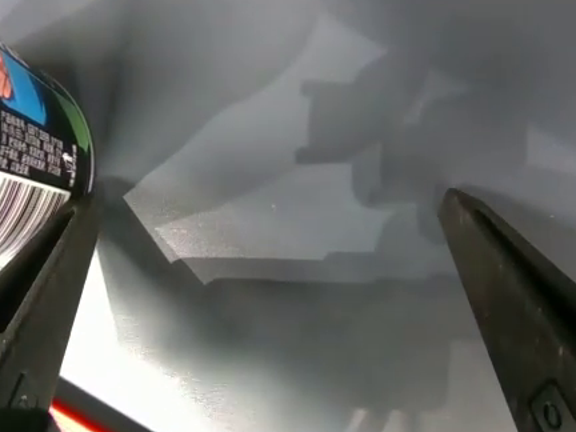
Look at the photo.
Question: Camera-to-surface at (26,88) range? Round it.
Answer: It's roughly 10 centimeters from the lens.

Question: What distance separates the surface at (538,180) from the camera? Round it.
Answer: 14 centimeters or so.

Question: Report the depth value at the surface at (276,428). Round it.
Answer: It's 13 centimeters away.

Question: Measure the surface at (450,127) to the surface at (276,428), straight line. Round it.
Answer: It's about 10 centimeters.

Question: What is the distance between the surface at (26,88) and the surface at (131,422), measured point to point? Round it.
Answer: Close to 10 centimeters.

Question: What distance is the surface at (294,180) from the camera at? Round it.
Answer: I'd estimate 14 centimeters.

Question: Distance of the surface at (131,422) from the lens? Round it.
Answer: The depth is 13 centimeters.

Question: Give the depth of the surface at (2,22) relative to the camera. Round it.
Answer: It's 13 centimeters away.

